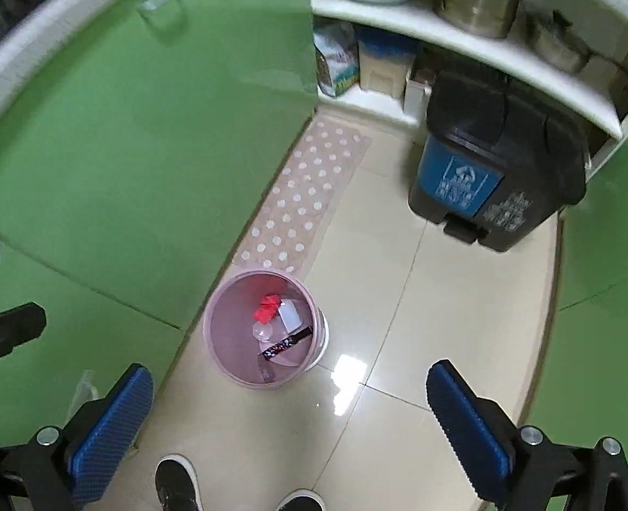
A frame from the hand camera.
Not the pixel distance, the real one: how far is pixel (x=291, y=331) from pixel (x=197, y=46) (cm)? I get 57.9 centimetres.
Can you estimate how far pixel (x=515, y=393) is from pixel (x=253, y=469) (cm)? It comes to 72.9 centimetres.
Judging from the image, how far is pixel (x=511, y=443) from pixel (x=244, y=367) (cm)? Looks like 62.0 centimetres.
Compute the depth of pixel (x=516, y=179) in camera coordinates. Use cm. Around 60.1 centimetres.
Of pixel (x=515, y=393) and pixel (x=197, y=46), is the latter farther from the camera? no
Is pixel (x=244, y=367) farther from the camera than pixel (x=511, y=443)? yes
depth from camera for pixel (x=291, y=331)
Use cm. I'd say 70.2 centimetres.
